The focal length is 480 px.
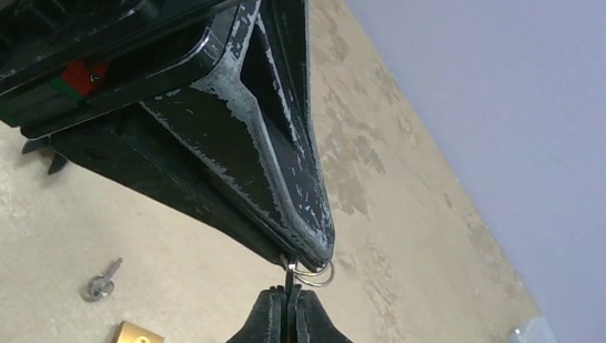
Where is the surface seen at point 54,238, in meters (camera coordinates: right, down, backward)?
(-0.163, 0.044, -0.310)

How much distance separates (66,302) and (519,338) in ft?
1.906

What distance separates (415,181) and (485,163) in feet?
0.483

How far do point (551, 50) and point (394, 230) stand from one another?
32.4 cm

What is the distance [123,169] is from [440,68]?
2.228 feet

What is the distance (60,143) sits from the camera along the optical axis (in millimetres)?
111

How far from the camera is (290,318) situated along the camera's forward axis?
0.105 m

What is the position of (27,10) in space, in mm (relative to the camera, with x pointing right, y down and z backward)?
(-53, -31, -93)

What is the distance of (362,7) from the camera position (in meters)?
0.756

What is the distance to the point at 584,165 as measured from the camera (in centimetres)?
67.9

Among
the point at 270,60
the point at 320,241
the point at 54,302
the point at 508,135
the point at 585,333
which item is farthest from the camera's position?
the point at 585,333

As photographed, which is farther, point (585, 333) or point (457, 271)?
point (585, 333)

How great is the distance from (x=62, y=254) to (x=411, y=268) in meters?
0.401

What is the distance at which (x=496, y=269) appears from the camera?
0.739 meters

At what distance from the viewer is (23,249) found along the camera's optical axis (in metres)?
0.294

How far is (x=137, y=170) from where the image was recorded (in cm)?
11.8

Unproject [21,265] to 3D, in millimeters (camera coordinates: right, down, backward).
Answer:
(-174, 58, -290)

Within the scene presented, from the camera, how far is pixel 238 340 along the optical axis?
0.092 metres

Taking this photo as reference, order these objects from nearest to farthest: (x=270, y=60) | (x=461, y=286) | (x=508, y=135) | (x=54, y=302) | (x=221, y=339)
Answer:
(x=270, y=60), (x=54, y=302), (x=221, y=339), (x=461, y=286), (x=508, y=135)

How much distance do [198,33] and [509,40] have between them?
676 millimetres

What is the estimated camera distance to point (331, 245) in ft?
0.500

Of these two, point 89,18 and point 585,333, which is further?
point 585,333

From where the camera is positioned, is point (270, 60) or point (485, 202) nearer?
point (270, 60)
